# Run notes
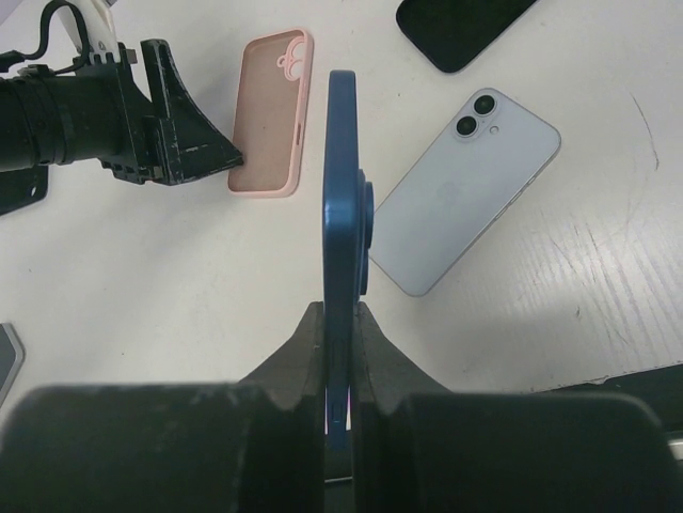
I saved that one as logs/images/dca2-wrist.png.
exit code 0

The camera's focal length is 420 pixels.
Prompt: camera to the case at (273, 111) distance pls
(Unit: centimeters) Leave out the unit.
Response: 37.8

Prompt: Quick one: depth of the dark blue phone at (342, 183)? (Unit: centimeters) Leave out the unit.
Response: 8.7

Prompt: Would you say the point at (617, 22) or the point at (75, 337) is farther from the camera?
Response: point at (75, 337)

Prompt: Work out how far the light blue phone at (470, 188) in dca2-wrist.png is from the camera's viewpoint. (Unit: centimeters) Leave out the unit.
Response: 28.6

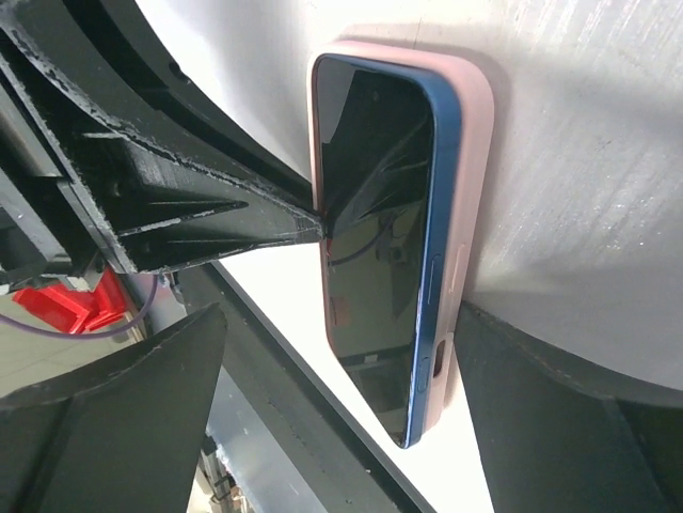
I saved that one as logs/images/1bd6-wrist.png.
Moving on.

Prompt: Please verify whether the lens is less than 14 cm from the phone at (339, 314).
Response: no

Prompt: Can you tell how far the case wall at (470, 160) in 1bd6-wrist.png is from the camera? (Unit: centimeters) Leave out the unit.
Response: 11.3

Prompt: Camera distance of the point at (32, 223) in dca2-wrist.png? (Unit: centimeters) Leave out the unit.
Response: 56.0

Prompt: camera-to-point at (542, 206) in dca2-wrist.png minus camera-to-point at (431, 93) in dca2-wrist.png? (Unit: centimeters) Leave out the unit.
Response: -4.4

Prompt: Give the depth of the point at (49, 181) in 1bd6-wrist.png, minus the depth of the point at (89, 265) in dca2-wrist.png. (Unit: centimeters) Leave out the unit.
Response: -34.9

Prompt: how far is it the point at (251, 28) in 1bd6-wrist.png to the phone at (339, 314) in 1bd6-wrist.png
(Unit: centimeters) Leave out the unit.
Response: 13.4

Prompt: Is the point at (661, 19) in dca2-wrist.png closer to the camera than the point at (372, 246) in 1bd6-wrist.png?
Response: no

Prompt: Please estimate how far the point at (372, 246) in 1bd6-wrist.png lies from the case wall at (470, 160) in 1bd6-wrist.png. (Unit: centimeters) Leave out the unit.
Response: 4.8

